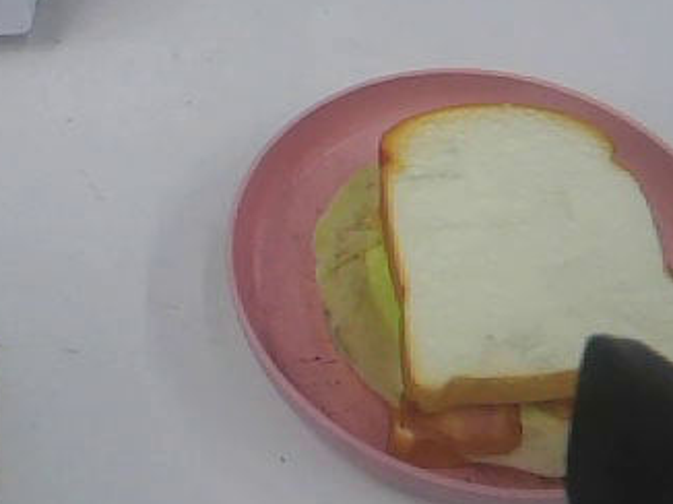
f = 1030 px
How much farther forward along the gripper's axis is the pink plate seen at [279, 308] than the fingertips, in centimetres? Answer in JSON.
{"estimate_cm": 27.3}
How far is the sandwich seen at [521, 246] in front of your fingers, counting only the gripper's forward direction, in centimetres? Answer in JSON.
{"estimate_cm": 24.8}
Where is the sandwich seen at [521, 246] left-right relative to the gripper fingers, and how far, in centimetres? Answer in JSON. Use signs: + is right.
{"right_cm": 9.6}
